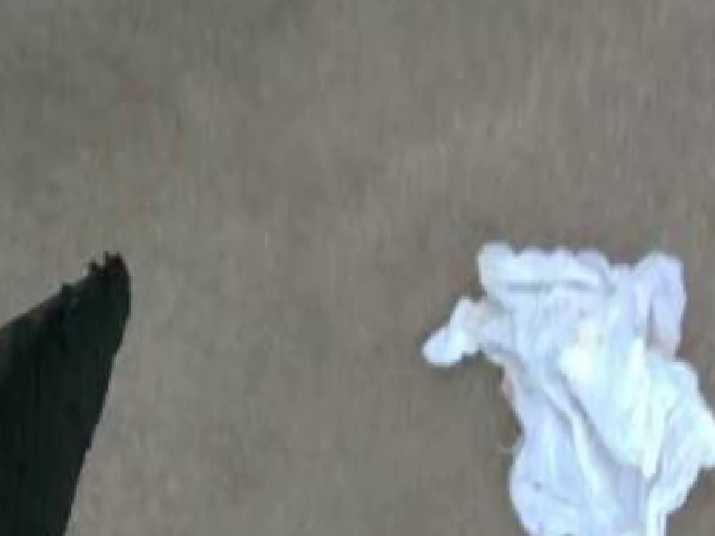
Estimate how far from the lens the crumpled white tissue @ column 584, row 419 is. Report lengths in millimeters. Roughly 301 millimeters from the viewpoint.
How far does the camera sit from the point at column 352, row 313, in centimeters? Roughly 32.7 centimeters.
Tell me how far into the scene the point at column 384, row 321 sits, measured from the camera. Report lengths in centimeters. Approximately 32.6 centimeters.
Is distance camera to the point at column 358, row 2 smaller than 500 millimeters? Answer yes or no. Yes.
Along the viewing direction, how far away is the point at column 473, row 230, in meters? Depth: 0.328 meters.
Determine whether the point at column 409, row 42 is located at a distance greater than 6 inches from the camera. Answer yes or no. Yes.
